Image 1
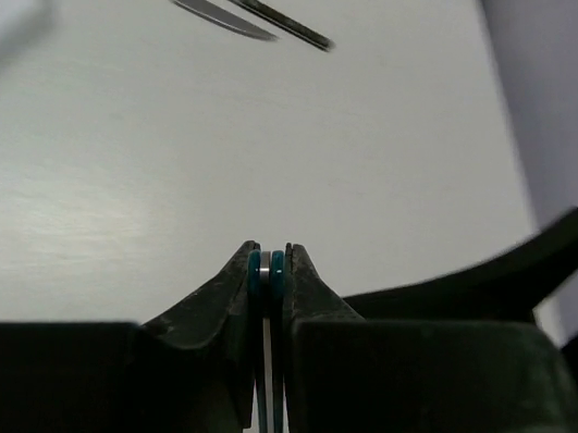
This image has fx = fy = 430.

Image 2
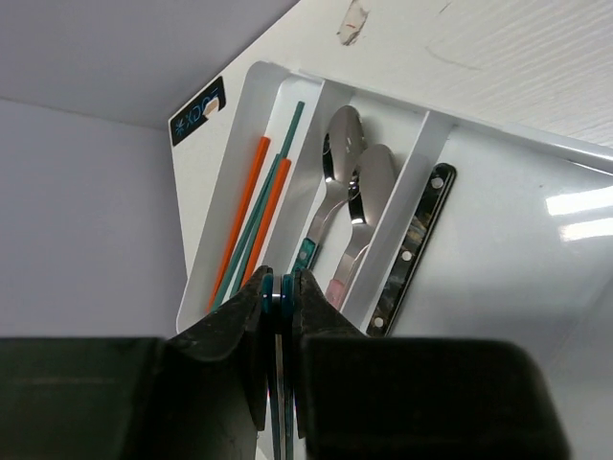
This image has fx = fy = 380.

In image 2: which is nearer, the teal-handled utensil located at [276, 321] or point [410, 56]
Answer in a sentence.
The teal-handled utensil located at [276, 321] is nearer.
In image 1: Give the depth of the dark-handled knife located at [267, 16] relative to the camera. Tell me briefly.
Depth: 44.8 centimeters.
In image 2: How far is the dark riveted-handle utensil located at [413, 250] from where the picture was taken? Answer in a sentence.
It's roughly 22.3 centimeters from the lens.
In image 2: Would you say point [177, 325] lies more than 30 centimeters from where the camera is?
Yes
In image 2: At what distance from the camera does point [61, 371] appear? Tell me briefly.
3.2 centimeters, roughly.
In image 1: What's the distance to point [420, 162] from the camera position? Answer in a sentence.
I'd estimate 53.7 centimeters.
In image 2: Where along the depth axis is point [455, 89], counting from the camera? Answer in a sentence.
It's roughly 21.7 centimeters from the lens.
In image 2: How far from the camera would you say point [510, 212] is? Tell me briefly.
Approximately 19.3 centimeters.
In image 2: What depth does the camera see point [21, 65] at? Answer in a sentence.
The depth is 33.1 centimeters.
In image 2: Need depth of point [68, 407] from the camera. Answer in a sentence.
That's 3.0 centimeters.
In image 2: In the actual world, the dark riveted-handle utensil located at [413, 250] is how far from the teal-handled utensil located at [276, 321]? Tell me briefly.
roughly 13.0 centimeters
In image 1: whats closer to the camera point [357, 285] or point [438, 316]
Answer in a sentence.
I'd say point [438, 316].
